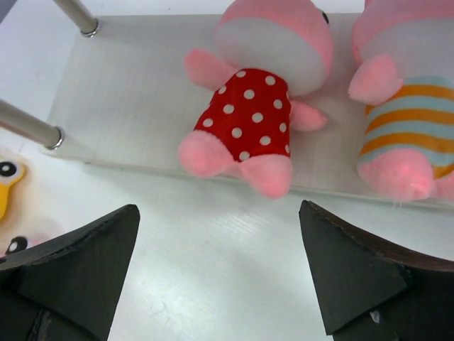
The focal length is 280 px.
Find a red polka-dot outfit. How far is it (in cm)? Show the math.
Location: (246, 115)
Edge pixels: (242, 69), (242, 160)
Apparent size = 160 - 69 = 91 px
Real size ≈ 7.2 cm
Depth = focal length × real size / apparent size = 280 × 7.2 / 91 = 22.2 cm
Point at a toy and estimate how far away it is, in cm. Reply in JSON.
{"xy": [402, 79], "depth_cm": 19.0}
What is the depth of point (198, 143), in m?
0.211
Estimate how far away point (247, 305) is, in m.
0.303
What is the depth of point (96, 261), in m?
0.101
